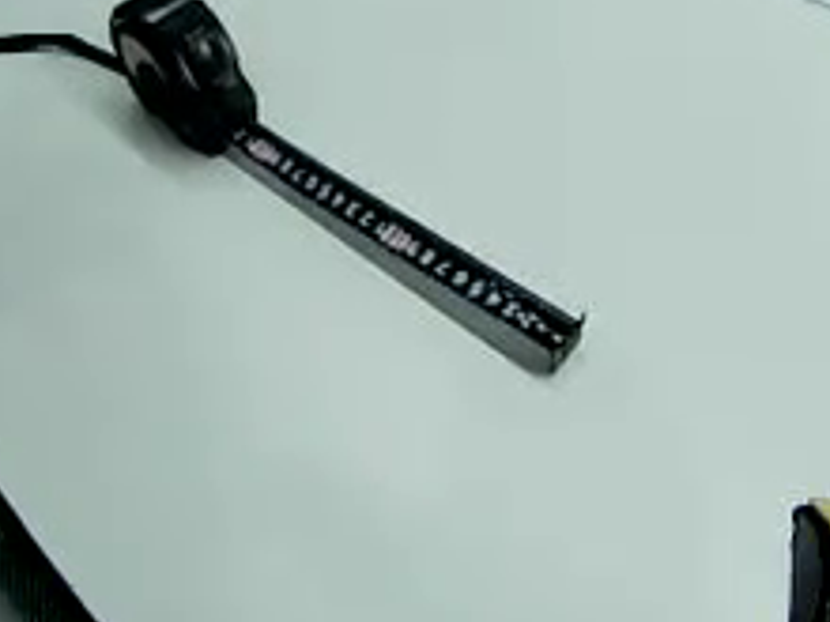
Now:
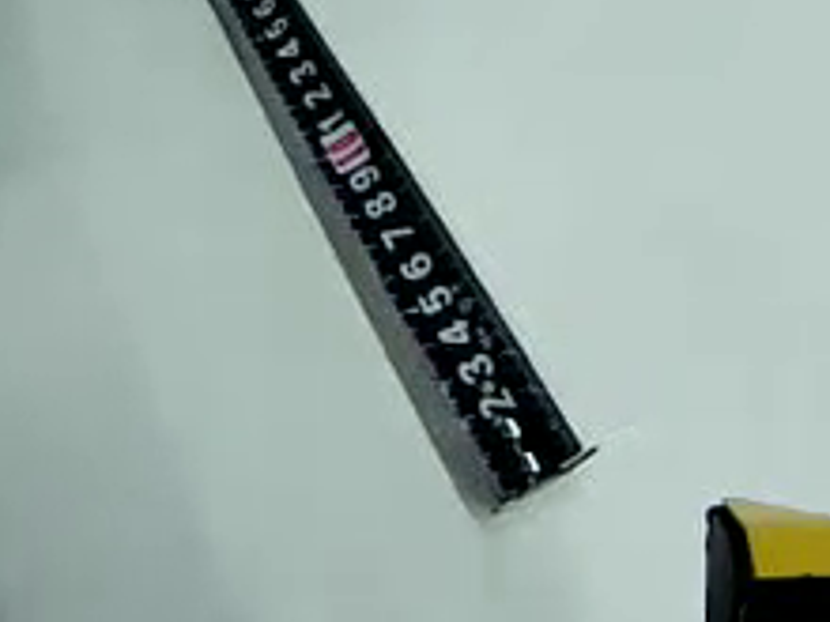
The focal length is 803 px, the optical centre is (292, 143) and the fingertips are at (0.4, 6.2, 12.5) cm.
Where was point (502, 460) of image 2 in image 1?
[543, 338]
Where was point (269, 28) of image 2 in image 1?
[320, 192]
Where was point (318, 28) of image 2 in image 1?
[350, 183]
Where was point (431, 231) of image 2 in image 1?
[458, 257]
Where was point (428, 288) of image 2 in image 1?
[471, 284]
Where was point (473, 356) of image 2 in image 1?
[507, 304]
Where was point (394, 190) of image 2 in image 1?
[430, 246]
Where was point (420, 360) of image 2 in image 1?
[481, 315]
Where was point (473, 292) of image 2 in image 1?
[492, 275]
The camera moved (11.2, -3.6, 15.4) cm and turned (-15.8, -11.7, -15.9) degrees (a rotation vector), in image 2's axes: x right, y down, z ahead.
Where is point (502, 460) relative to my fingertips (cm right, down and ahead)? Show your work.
Same point in image 1: (543, 338)
Lens distortion: large, but it has little effect on this depth
With the camera's turn undone = (543, 338) rotated by (15.8, 11.7, 15.9) degrees = (685, 208)
Parallax in y = 208 - 460 = -252 px
Pixels from centre = 208 - 143 = 65 px
Depth = (focal length × move down - pixels from centre × move ahead) / parallax = (803 × (-3.6) - 65 × 15.4) / (-252) = (-2890.8 - 1001) / (-252) = -3891.8 / (-252) = 15.4 cm
Right of the camera ≈ 4.4 cm
Down from the camera ≈ 6.6 cm
From the fingertips = (right, down, depth) - fingertips = (4.4, 6.6, 15.4) - (0.4, 6.2, 12.5) = (4.0, 0.4, 2.9) cm
Is that point where the fingertips would close? no
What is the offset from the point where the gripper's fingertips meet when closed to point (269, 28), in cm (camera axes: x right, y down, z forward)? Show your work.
Same point in image 1: (320, 192)
Lens distortion: small
With the camera's turn undone = (320, 192) rotated by (15.8, 11.7, 15.9) degrees = (505, -2)
Parallax in x = 505 - 269 = 236 px
Pixels from centre = 505 - 292 = 213 px
Depth = (focal length × move right - pixels from centre × move ahead) / parallax = (803 × 11.2 - 213 × 15.4) / 236 = (8993.6 - 3280.2) / 236 = 5713.4 / 236 = 24.2 cm
Right of the camera = (x - centre x) × depth / focal length = (269 - 292) × 24.2 / 803 = -0.7 cm
Down from the camera = (y - centre y) × depth / focal length = (28 - 143) × 24.2 / 803 = -3.5 cm
From the fingertips = (right, down, depth) - fingertips = (-0.7, -3.5, 24.2) - (0.4, 6.2, 12.5) = (-1.1, -9.7, 11.7) cm
Is that point where the fingertips would close? no
